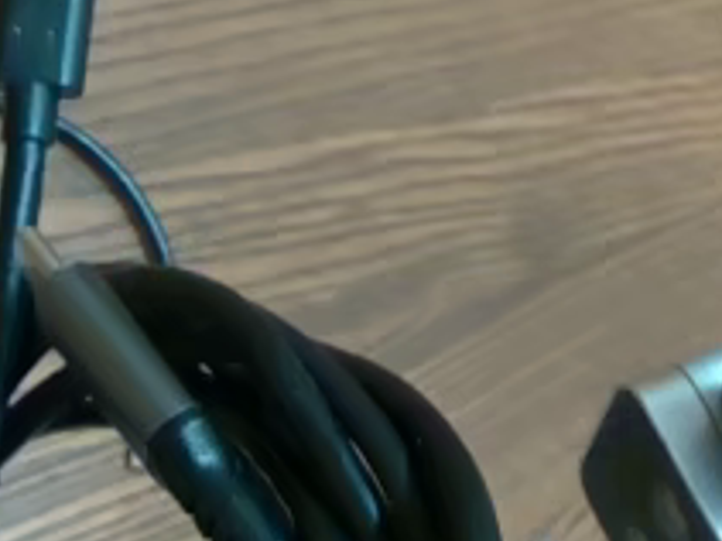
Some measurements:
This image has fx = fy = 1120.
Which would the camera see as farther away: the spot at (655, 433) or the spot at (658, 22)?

The spot at (658, 22) is the farther one.

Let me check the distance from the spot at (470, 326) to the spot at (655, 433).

10.2 in or so.

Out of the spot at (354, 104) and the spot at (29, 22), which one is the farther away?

The spot at (354, 104) is farther.

